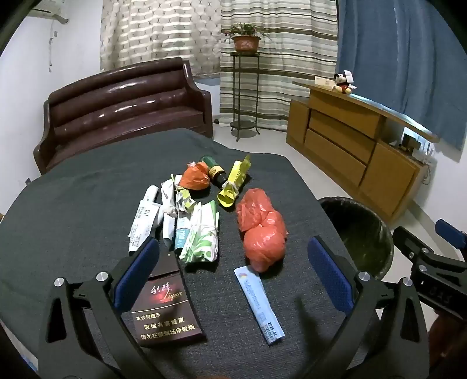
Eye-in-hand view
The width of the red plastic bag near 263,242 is 1.5 in.
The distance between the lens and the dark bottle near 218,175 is 10.9 in.
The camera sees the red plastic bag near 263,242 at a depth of 6.1 in.
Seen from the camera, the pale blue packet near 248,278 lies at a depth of 6.3 in.
